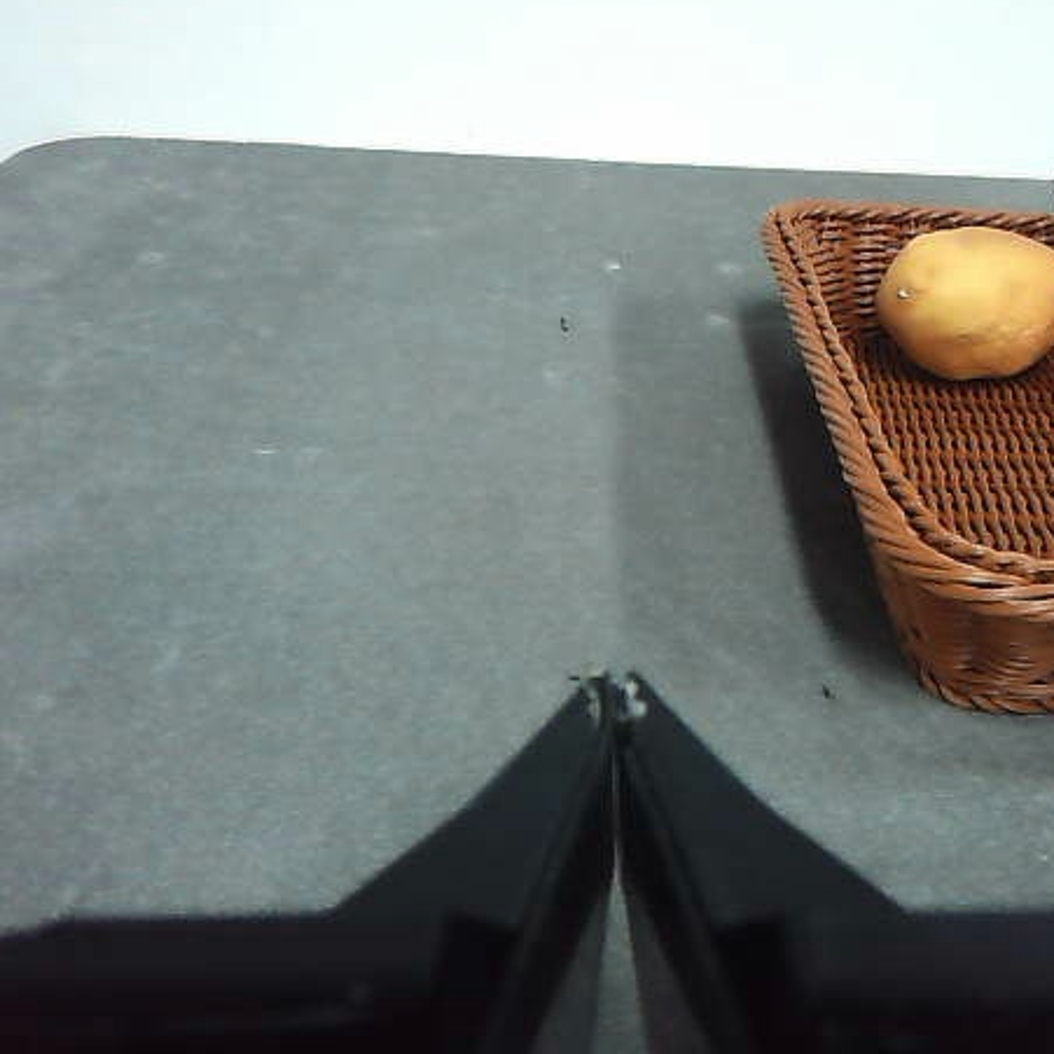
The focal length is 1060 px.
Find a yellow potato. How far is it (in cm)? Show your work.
Position in the image: (975, 304)
Endpoints: (976, 227), (976, 377)
Apparent size = 377 − 227 = 150 px
Physical size ≈ 6.0 cm
Distance = focal length × physical size ÷ apparent size = 1060 × 6.0 ÷ 150 = 42.4 cm
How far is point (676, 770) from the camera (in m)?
0.10
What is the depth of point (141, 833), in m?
0.25
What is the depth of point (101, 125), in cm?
69.4
